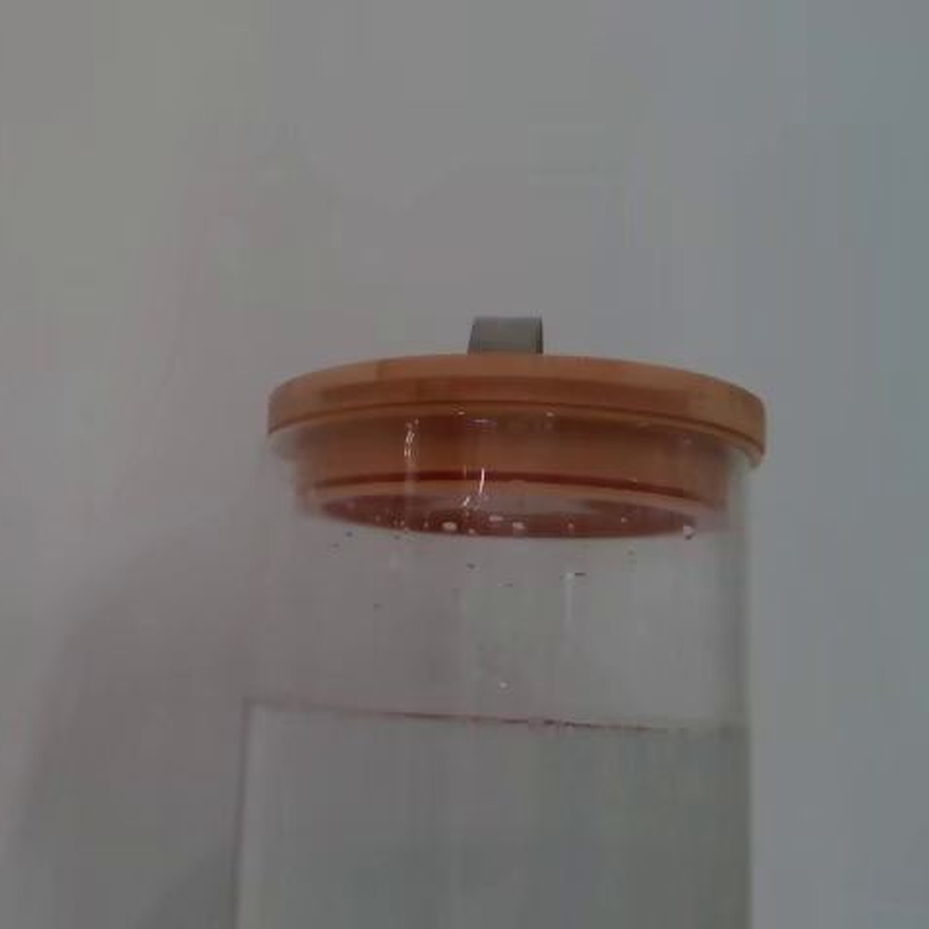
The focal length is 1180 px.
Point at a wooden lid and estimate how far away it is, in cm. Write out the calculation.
Pixel: (595, 388)
Edges: (281, 385), (762, 416)
Size in the image = √((762 - 281)² + (416 - 385)²) = 482 px
Actual size ≈ 13.0 cm
Depth = focal length × actual size / size in the image = 1180 × 13.0 / 482 = 31.8 cm
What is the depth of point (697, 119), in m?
0.513
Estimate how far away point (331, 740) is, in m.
0.303
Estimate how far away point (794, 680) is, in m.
0.465
